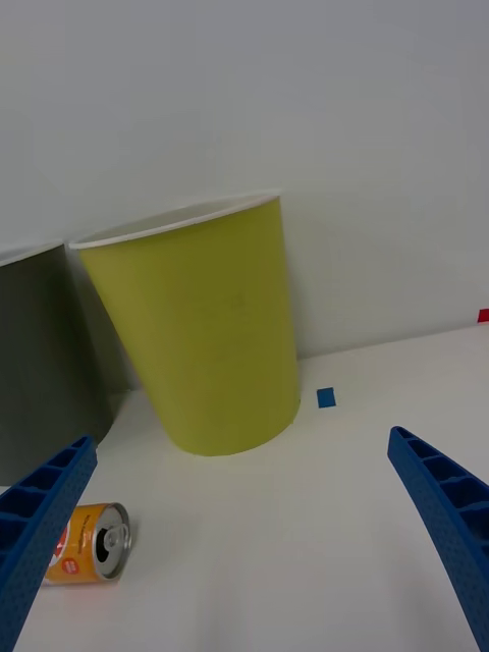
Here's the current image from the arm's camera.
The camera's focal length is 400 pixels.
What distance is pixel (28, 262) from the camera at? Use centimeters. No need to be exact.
roughly 37 cm
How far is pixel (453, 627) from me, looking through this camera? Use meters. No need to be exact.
roughly 0.22 m
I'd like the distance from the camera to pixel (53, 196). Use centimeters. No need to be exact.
roughly 48 cm
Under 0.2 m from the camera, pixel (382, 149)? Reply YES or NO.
NO
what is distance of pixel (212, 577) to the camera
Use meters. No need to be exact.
roughly 0.28 m
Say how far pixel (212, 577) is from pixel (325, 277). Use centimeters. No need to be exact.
roughly 36 cm
